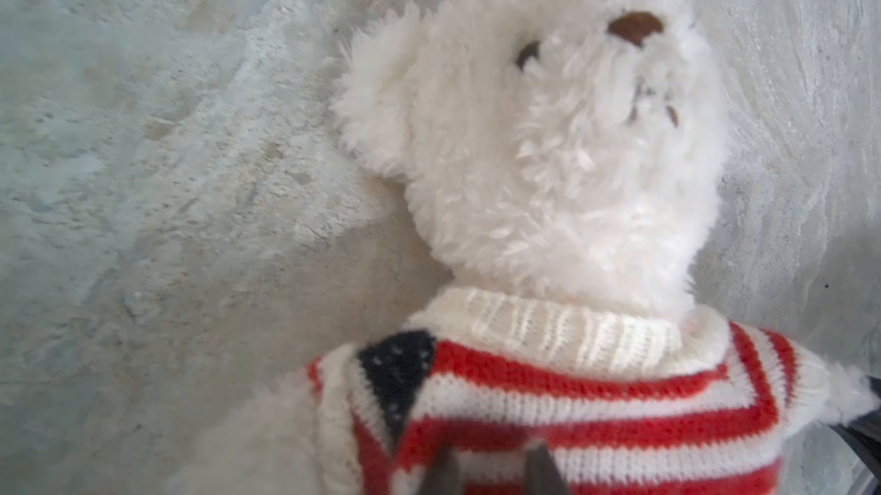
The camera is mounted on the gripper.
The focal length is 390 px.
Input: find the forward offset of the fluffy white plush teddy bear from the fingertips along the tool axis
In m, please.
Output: 0.040 m
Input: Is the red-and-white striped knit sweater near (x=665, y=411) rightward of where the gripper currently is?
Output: yes
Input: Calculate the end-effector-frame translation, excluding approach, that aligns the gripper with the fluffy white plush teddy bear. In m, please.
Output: 0.012 m to the right / 0.072 m up
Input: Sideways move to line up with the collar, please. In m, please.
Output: 0.021 m to the right
